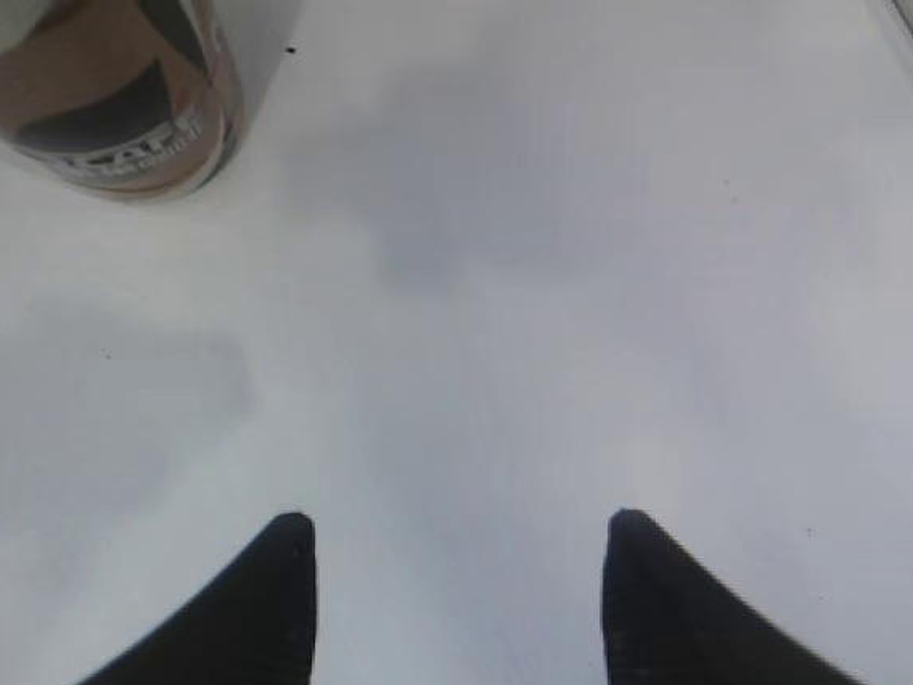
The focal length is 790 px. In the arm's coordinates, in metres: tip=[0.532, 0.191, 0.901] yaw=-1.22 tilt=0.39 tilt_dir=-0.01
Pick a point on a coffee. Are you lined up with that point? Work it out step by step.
Coffee: pixel (102, 97)
Where the gripper would land: (397, 460)
Gap right in the picture ≈ -0.063 m
Gap up in the picture ≈ 0.079 m
Picture right, in the arm's axes = (cos(yaw), sin(yaw)) = (cos(-1.22), sin(-1.22)) = (0.344, -0.939)
Picture up, in the arm's axes = (-sin(yaw), cos(yaw)) = (0.939, 0.344)
Move = gap right × picture right + gap up × picture up = -0.063 × (0.344, -0.939) + 0.079 × (0.939, 0.344) = (0.053, 0.086) m
Goal = tip + move = (0.532, 0.191) + (0.053, 0.086) = (0.585, 0.277) m
Distance to move = √(0.053² + 0.086²) = 0.101 m
Lined up (within 0.02 m)? 0.101 ≥ 0.02, so no
